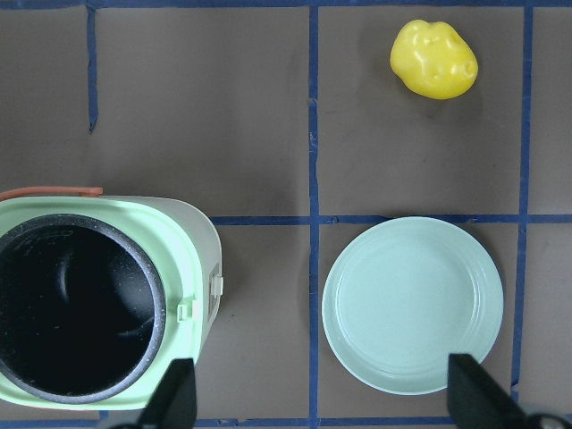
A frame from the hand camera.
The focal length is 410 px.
> Tell the distance of the fingers tips to the cooker seen at column 192, row 241. Answer in cm. Digits only.
18.0
> How far forward is the small white latch button seen at column 215, row 286, measured from the fingertips along where the gripper points (cm)? Digits only.
21.5
> Looking at the image, how far left or right of the fingertips is the small white latch button seen at column 215, row 286 (cm)? Digits only. Use signs: + is right.
-7.8
